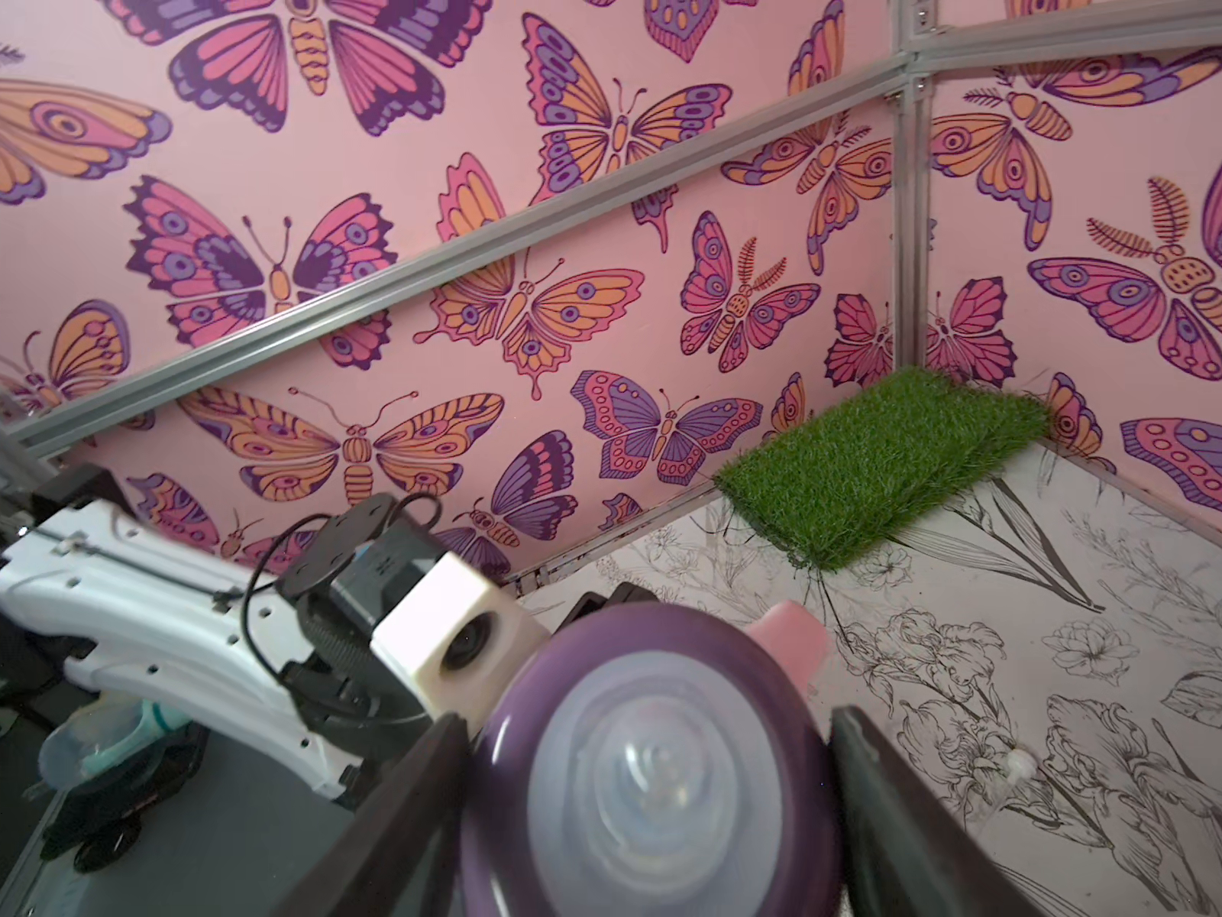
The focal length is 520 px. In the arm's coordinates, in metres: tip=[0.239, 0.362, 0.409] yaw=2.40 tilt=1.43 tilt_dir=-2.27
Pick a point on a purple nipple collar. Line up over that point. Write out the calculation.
Purple nipple collar: pixel (646, 763)
Where the gripper would land: (650, 744)
Offset right in the image ≈ 0.001 m
Offset up in the image ≈ -0.007 m
Image right, in the arm's axes = (cos(yaw), sin(yaw)) = (cos(2.40), sin(2.40)) = (-0.737, 0.675)
Image up, in the arm's axes = (-sin(yaw), cos(yaw)) = (-0.675, -0.737)
Move = offset right × image right + offset up × image up = 0.001 × (-0.737, 0.675) + (-0.007) × (-0.675, -0.737) = (0.004, 0.006) m
Target = tip + move = (0.239, 0.362) + (0.004, 0.006) = (0.243, 0.368) m
Length of the move = √(0.004² + 0.006²) = 0.007 m
Already lined up (within 0.02 m)? 0.007 < 0.02, so yes
